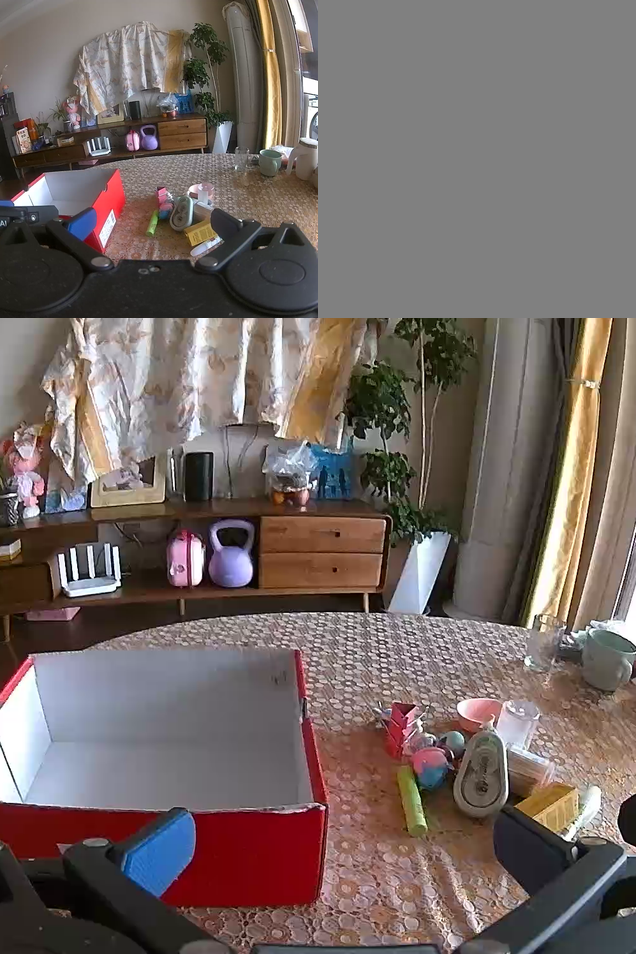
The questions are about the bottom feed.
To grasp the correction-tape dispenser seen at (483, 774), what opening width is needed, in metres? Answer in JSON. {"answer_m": 0.046}
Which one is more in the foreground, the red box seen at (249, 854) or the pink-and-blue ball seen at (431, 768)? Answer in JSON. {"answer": "red box"}
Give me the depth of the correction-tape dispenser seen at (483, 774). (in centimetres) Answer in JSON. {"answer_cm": 42.3}
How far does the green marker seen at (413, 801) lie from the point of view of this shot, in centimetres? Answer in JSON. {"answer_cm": 41.3}
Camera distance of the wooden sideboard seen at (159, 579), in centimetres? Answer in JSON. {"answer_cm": 183.1}
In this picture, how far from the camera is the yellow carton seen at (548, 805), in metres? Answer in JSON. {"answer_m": 0.377}
